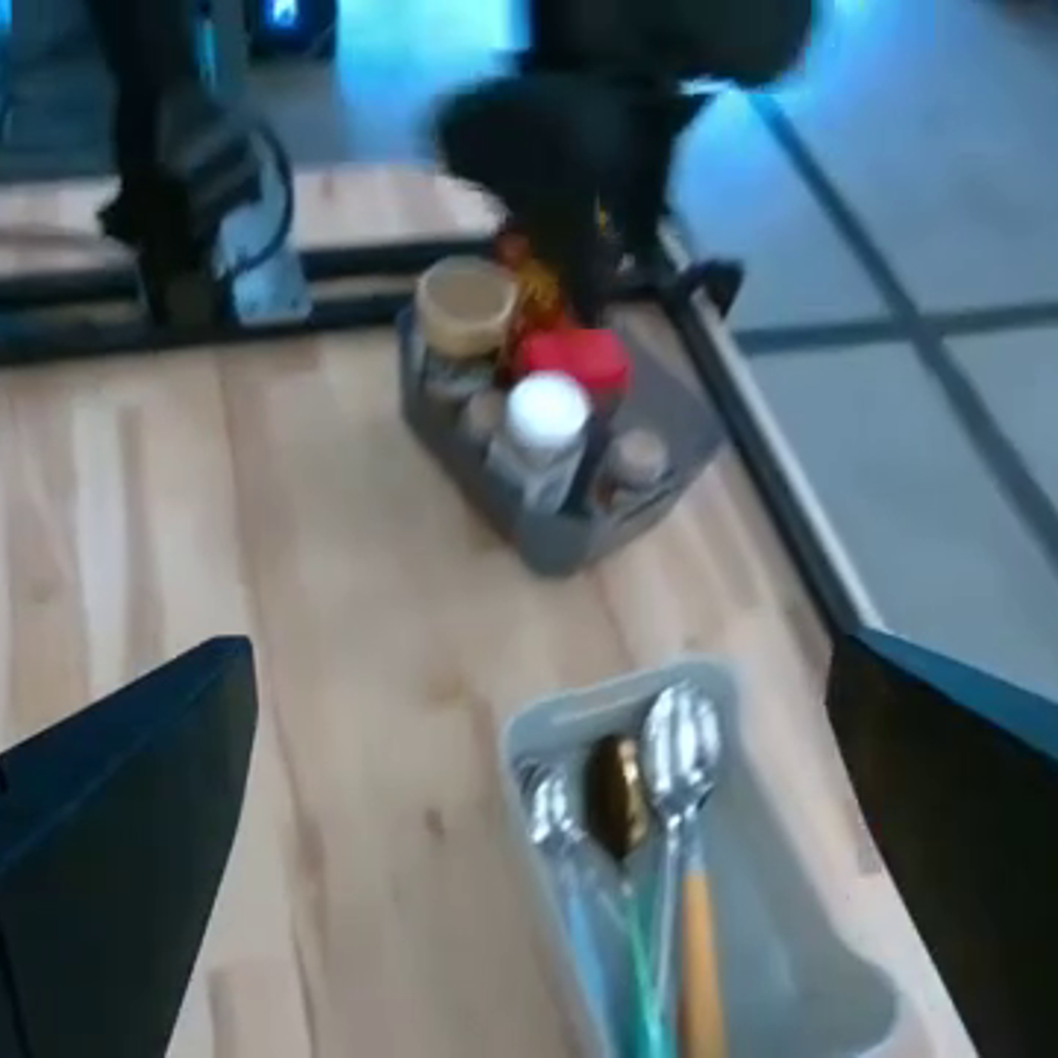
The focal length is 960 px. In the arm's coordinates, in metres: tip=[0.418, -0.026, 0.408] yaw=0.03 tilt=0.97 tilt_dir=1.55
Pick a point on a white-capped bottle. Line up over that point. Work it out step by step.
White-capped bottle: pixel (545, 421)
Going straight down, the gripper lands: below the picture
Offset right in the picture ≈ 0.050 m
Offset up in the picture ≈ 0.311 m
Picture right, in the arm's axes = (cos(yaw), sin(yaw)) = (cos(0.03), sin(0.03)) = (1.000, 0.030)
Picture up, in the arm's axes = (-sin(yaw), cos(yaw)) = (-0.030, 1.000)
Move = offset right × picture right + offset up × picture up = 0.050 × (1.000, 0.030) + 0.311 × (-0.030, 1.000) = (0.041, 0.312) m
New position = tip + move = (0.418, -0.026) + (0.041, 0.312) = (0.459, 0.286) m
Length of the move = √(0.041² + 0.312²) = 0.315 m
Lined up before the move (within 0.02 m)? 0.315 ≥ 0.02, so no
